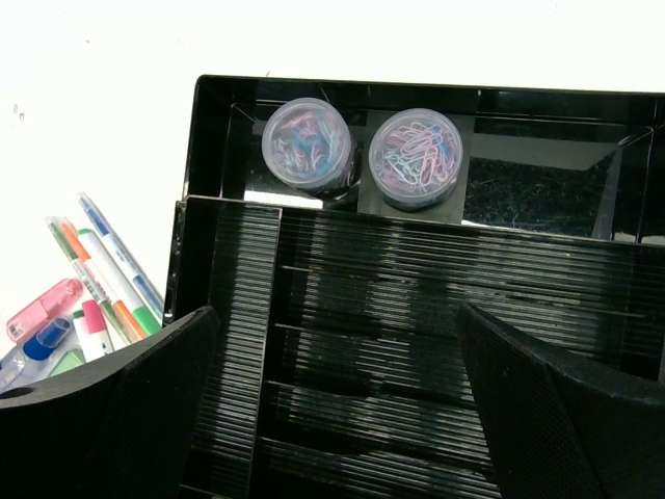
Q: What's the distance from my viewpoint to the surface at (372, 422)? Tell me briefly.
A: The depth of the surface at (372, 422) is 12.2 in.
Q: i need the depth for the surface at (554, 349)
Tell me briefly.
A: From the lens, the surface at (554, 349) is about 4.0 in away.
Q: Less than 20 in from the camera: is that where the surface at (584, 285) is?
A: Yes
Q: Distance of the surface at (37, 64) from the lens? Tell me briefly.
A: Relative to the camera, the surface at (37, 64) sits at a depth of 15.2 in.
Q: What depth would a depth sensor at the camera report for the surface at (334, 312)? Tell me briefly.
A: Measured from the camera, the surface at (334, 312) is 12.4 in away.
Q: Could you estimate how far the surface at (446, 73) is from the camera? Tell me briefly.
A: The camera is separated from the surface at (446, 73) by 12.1 in.
Q: Where along the depth axis is the surface at (20, 279), counting from the camera? Tell me briefly.
A: In this image, the depth of the surface at (20, 279) is roughly 15.3 in.
Q: Let me check the distance from the surface at (584, 285) to the surface at (372, 422). Tell me briefly.
A: As the crow flies, the surface at (584, 285) to the surface at (372, 422) is 7.1 in.
